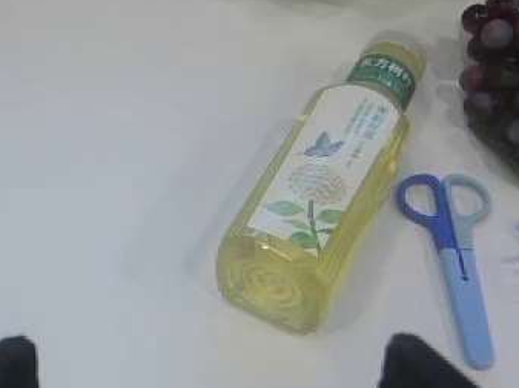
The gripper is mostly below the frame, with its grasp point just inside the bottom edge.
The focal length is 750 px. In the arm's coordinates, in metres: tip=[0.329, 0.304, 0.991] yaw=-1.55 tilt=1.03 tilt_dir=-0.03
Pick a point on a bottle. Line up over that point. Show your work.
Bottle: pixel (321, 201)
Where the gripper would land: below the image
Gap right in the image ≈ 0.073 m
Gap up in the image ≈ 0.173 m
Image right, in the arm's axes = (cos(yaw), sin(yaw)) = (cos(-1.55), sin(-1.55)) = (0.021, -1.000)
Image up, in the arm's axes = (-sin(yaw), cos(yaw)) = (1.000, 0.021)
Move = gap right * image right + gap up * image up = 0.073 * (0.021, -1.000) + 0.173 * (1.000, 0.021) = (0.175, -0.069) m
Target = tip + move = (0.329, 0.304) + (0.175, -0.069) = (0.504, 0.235) m
Length of the move = sqrt(0.175^2 + (-0.069)^2) = 0.188 m
Lined up before moving (within 0.02 m)? 0.188 >= 0.02, so no
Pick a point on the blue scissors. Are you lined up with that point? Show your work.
Blue scissors: pixel (452, 252)
Where the gripper would land: below the image
Gap right in the image ≈ 0.158 m
Gap up in the image ≈ 0.182 m
Image right, in the arm's axes = (cos(yaw), sin(yaw)) = (cos(-1.55), sin(-1.55)) = (0.021, -1.000)
Image up, in the arm's axes = (-sin(yaw), cos(yaw)) = (1.000, 0.021)
Move = gap right * image right + gap up * image up = 0.158 * (0.021, -1.000) + 0.182 * (1.000, 0.021) = (0.185, -0.154) m
Target = tip + move = (0.329, 0.304) + (0.185, -0.154) = (0.514, 0.150) m
Length of the move = sqrt(0.185^2 + (-0.154)^2) = 0.241 m
Lined up (within 0.02 m)? 0.241 >= 0.02, so no
